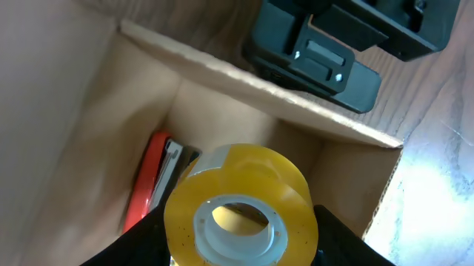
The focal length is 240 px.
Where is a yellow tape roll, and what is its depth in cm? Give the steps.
Location: (242, 174)
Edge pixels: (166, 205), (311, 204)
Size in pixels = √((311 - 166)² + (205 - 204)²) = 145 px
Physical size ≈ 4.8 cm
Depth = focal length · physical size / size in pixels = 240 · 4.8 / 145 = 7.9 cm
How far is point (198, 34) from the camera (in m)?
0.203
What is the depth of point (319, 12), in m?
0.089
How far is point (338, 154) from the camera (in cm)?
16.6
